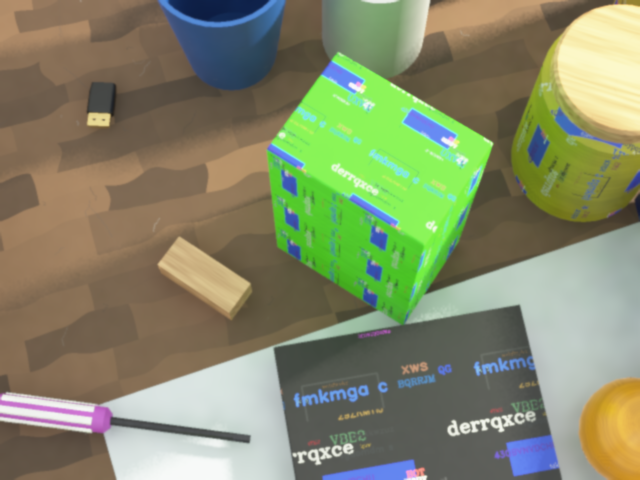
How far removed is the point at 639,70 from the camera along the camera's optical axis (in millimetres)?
623

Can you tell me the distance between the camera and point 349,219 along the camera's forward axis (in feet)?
1.969

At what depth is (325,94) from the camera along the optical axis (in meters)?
0.593

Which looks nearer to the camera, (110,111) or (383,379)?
(383,379)

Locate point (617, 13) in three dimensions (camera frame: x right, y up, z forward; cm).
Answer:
(16.3, 12.4, 63.4)

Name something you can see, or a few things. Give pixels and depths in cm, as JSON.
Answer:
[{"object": "box", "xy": [372, 186], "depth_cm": 57.6}, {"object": "screwdriver", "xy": [89, 418], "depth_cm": 68.0}]

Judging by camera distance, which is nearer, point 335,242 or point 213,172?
point 335,242

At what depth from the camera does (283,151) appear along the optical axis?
0.582m

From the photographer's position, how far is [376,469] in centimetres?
66.3

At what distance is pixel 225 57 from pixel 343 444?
24.4 cm

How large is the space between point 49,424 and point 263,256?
165 mm

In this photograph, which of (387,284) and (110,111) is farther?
(110,111)

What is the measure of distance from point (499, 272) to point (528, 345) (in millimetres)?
58

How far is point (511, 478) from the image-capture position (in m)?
0.662

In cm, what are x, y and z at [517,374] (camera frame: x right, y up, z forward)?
(11.6, -7.9, 68.1)

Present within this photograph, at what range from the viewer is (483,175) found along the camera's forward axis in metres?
0.748

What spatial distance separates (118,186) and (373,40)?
0.188 meters

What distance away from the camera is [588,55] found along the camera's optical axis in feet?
2.054
